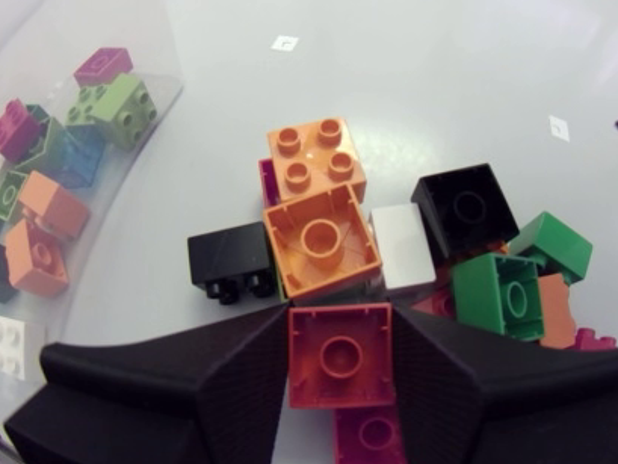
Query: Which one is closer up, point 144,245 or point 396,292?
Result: point 396,292
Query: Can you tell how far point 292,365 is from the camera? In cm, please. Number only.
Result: 10.0
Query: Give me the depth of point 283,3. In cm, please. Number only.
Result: 22.9
